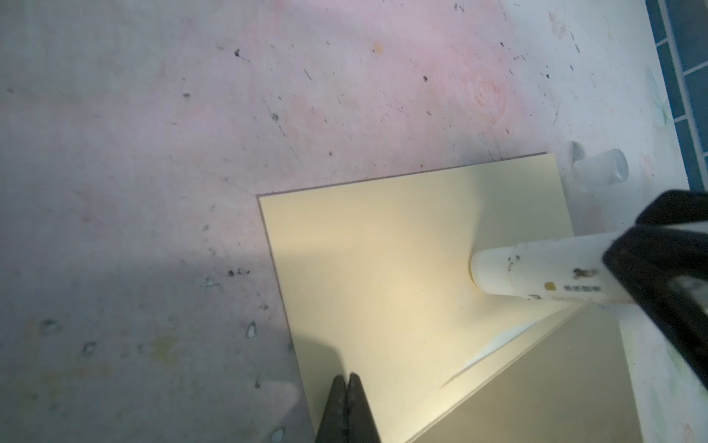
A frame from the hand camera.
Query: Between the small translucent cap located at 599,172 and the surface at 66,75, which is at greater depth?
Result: the small translucent cap located at 599,172
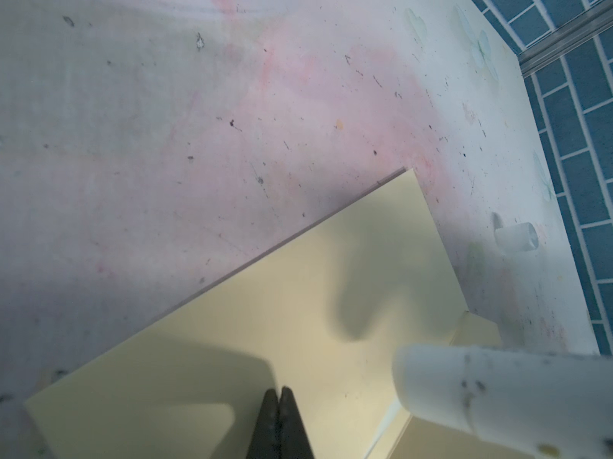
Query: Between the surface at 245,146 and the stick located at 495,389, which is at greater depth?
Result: the surface at 245,146
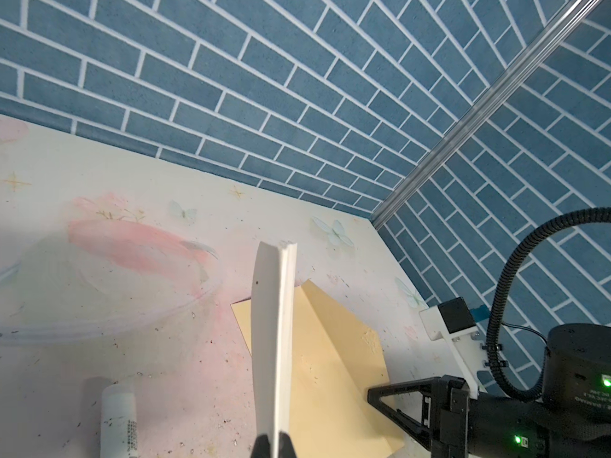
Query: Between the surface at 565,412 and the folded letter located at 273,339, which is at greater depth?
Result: the surface at 565,412
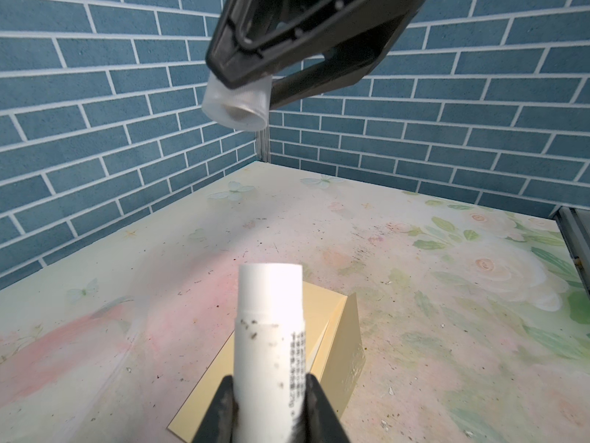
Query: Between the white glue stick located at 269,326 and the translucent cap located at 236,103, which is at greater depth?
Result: the translucent cap
